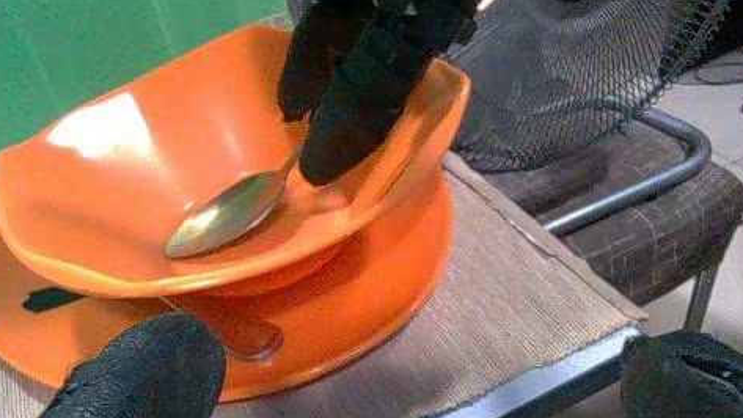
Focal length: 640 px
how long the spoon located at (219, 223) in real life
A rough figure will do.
6 centimeters
